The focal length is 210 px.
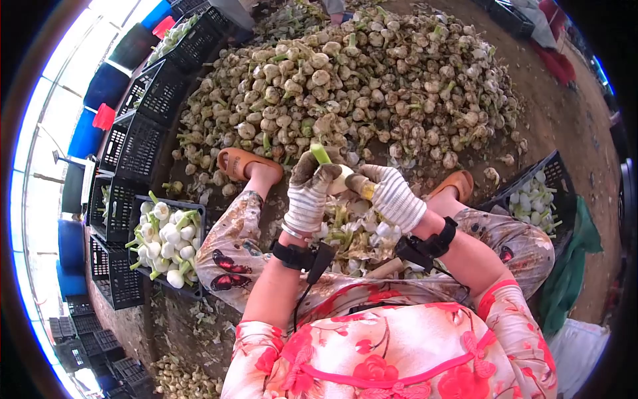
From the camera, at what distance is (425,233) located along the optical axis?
0.851ft

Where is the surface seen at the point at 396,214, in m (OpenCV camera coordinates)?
(0.096, 0.004, 0.258)

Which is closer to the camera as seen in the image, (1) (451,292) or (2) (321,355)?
(2) (321,355)

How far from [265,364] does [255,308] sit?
10.5cm

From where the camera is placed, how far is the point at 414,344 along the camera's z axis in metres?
0.168

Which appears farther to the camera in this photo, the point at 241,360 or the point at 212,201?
the point at 212,201

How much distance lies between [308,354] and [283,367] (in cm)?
4.2

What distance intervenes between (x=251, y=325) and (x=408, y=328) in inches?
8.95

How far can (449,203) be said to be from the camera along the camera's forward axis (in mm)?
520

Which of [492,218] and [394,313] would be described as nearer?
[394,313]

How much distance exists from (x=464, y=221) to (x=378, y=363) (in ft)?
1.516

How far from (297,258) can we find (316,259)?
0.036 m

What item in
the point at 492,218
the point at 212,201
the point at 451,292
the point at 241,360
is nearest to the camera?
the point at 241,360

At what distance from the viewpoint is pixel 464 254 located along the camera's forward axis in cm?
23.6

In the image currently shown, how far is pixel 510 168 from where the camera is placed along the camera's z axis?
0.577m

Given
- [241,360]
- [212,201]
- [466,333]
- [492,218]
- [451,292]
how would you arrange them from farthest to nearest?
[212,201]
[492,218]
[451,292]
[241,360]
[466,333]

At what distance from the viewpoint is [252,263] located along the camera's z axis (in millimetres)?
395

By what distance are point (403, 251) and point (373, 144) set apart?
50.2cm

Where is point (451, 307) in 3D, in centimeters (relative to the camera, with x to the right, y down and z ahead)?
(16.0, 12.0, 19.8)

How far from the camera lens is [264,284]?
298 mm

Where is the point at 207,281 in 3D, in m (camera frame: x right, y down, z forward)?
(-0.242, 0.146, 0.356)

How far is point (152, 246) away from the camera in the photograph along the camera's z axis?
0.493 metres

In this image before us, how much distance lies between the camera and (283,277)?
296mm
